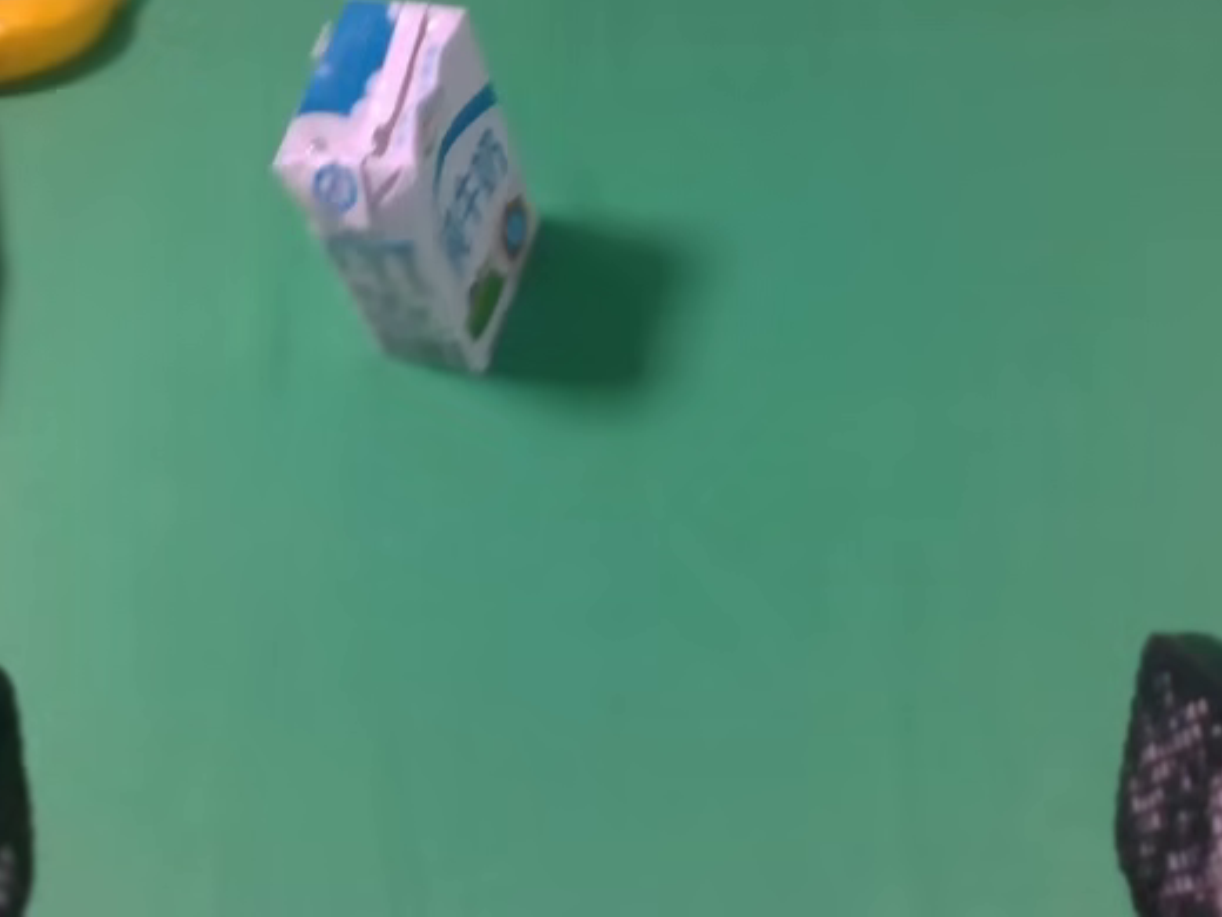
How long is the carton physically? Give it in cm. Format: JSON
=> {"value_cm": 12.7}
